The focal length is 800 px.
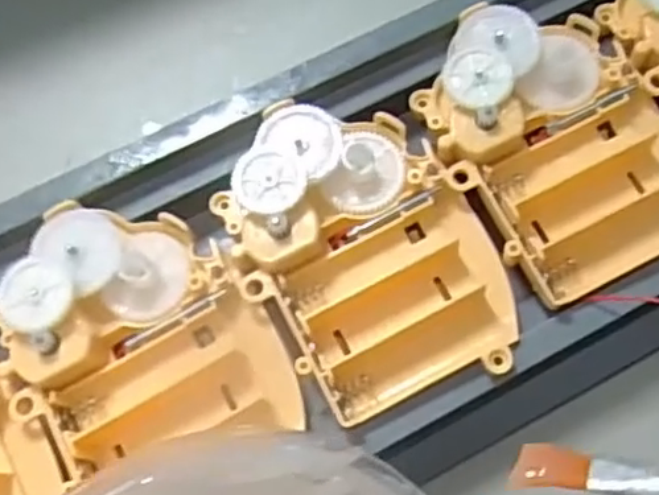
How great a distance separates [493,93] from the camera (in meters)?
0.249

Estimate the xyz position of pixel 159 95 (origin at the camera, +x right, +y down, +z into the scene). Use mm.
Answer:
(-67, -60, 321)

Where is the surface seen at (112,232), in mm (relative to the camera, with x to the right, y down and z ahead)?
(-65, -4, 245)

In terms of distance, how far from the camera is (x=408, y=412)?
0.775 ft

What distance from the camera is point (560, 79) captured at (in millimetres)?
260

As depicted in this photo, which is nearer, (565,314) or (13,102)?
(565,314)

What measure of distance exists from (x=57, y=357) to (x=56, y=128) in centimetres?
11.3

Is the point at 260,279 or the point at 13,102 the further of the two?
the point at 13,102

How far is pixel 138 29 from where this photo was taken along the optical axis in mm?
325

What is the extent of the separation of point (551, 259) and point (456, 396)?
0.169 feet

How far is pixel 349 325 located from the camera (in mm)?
249

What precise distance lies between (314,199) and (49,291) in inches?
3.28

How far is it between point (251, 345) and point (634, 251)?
0.123 metres

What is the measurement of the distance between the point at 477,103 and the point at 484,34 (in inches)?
1.05

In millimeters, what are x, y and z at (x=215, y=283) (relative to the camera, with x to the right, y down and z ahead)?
(-34, 11, 244)

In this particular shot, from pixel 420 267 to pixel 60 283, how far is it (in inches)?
4.26

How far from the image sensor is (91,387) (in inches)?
9.49

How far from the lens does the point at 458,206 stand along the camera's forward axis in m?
0.257

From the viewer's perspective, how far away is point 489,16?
26.2 cm

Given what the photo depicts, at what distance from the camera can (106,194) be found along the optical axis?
0.259 m
